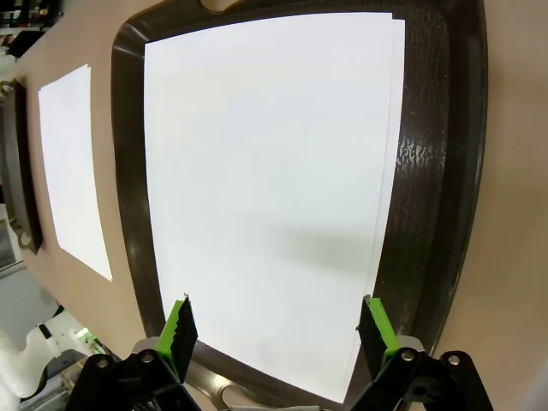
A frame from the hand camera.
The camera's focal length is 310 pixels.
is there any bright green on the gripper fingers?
yes, on both fingers
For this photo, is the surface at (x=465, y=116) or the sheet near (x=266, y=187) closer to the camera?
The surface at (x=465, y=116) is nearer.
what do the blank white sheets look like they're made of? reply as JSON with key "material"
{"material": "paper"}
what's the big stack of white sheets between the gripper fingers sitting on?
a dark brown tray
